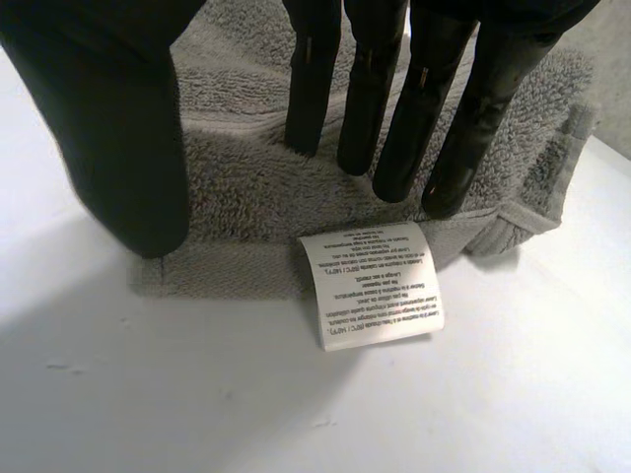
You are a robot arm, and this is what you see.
Operator: How far away from the viewer does the spot at pixel column 612, row 126 sit, in inches? Roughly is fine. Just the number.
Robot: 24
Operator: From this vantage point, how far off is the spot at pixel column 609, row 43, in inches? Roughly is fine. Just the number.
Robot: 22
